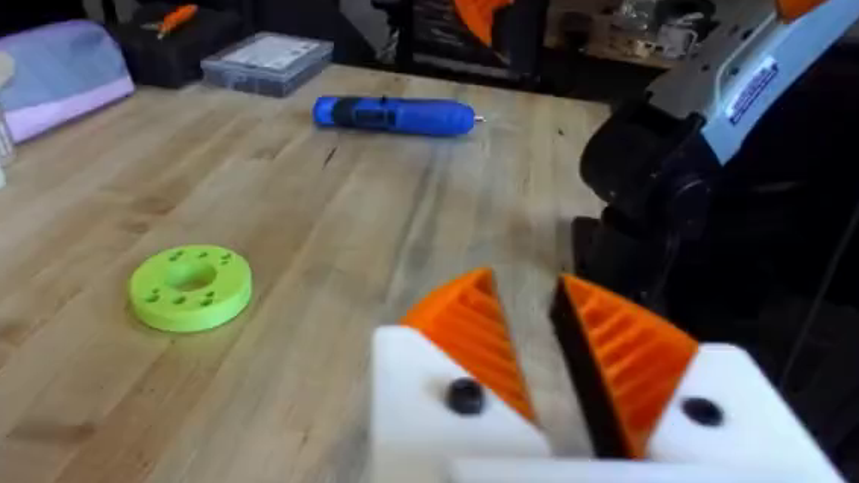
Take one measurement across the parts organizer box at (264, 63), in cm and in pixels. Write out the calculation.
True span ≈ 16.0 cm
Edge pixels: (213, 55), (319, 72)
Span in the image = √((319 - 213)² + (72 - 55)²) = 107 px
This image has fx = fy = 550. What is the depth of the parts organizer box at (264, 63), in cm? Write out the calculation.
Depth = focal length · true span / span in the image = 550 · 16.0 / 107 = 82.2 cm
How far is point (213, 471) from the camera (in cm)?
31.5
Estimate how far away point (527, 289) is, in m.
0.473
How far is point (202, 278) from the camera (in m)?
0.439
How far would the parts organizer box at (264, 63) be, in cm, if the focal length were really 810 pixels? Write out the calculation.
Depth = focal length · true span / span in the image = 810 · 16.0 / 107 = 121.1 cm
